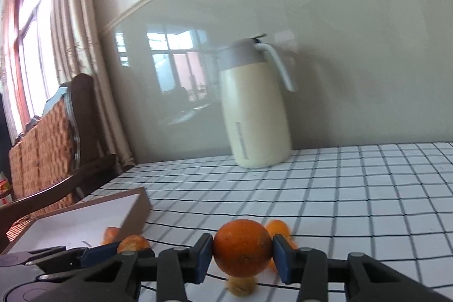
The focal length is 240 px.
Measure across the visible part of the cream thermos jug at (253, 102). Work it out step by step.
Physical span: about 12.7 cm
Opposite edges: (222, 105), (282, 100)
Apparent span = sqrt((282 - 222)^2 + (105 - 100)^2) = 60 px
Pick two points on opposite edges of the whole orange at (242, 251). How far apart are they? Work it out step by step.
Physical span: about 3.3 cm
Opposite edges: (242, 219), (242, 277)
Apparent span = 277 - 219 = 58 px
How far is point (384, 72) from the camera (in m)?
0.422
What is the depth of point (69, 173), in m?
0.643
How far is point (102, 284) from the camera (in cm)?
6.0
